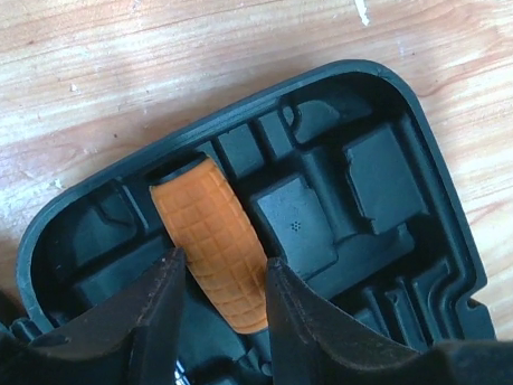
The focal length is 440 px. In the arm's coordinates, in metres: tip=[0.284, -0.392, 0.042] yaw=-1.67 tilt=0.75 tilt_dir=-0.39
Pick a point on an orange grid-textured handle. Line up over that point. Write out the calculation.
Orange grid-textured handle: at (205, 218)
Spot straight below the gripper: (223, 265)
Error right in the picture ≈ -0.008 m
Error up in the picture ≈ 0.016 m
Picture right, in the arm's axes = (cos(yaw), sin(yaw)) = (cos(-1.67), sin(-1.67)) = (-0.099, -0.995)
Picture up, in the arm's axes = (-sin(yaw), cos(yaw)) = (0.995, -0.099)
Move = error right × picture right + error up × picture up = -0.008 × (-0.099, -0.995) + 0.016 × (0.995, -0.099) = (0.017, 0.006) m
New position = tip + move = (0.284, -0.392) + (0.017, 0.006) = (0.301, -0.386) m
Distance to move = √(0.017² + 0.006²) = 0.018 m
Lined up already (within 0.02 m)? 0.018 < 0.02, so yes
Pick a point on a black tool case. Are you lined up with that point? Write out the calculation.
Black tool case: at (332, 162)
Spot straight below the gripper: (223, 265)
Error right in the picture ≈ 0.043 m
Error up in the picture ≈ 0.034 m
Picture right, in the arm's axes = (cos(yaw), sin(yaw)) = (cos(-1.67), sin(-1.67)) = (-0.099, -0.995)
Picture up, in the arm's axes = (-sin(yaw), cos(yaw)) = (0.995, -0.099)
Move = error right × picture right + error up × picture up = 0.043 × (-0.099, -0.995) + 0.034 × (0.995, -0.099) = (0.030, -0.046) m
New position = tip + move = (0.284, -0.392) + (0.030, -0.046) = (0.314, -0.438) m
Distance to move = √(0.030² + (-0.046)²) = 0.055 m
Lined up (within 0.02 m)? 0.055 ≥ 0.02, so no
